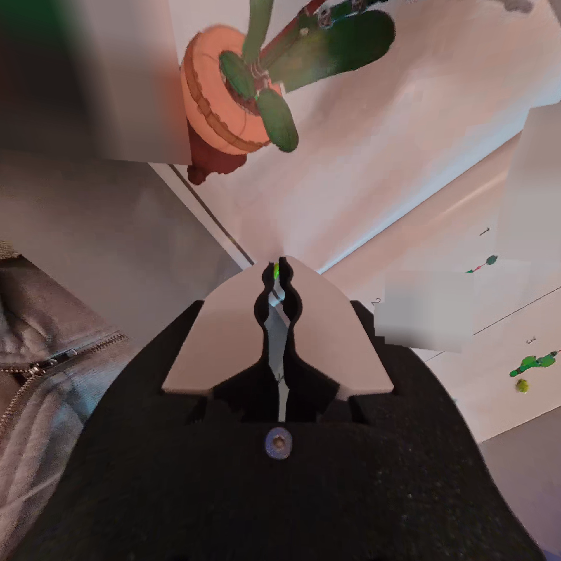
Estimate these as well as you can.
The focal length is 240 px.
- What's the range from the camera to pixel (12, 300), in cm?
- 17.0 cm
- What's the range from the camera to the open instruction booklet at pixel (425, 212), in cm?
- 13.2 cm
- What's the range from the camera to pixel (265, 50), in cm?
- 11.1 cm
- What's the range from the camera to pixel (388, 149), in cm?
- 12.1 cm
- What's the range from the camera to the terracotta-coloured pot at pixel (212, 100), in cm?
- 11.8 cm
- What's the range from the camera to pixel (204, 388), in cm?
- 6.3 cm
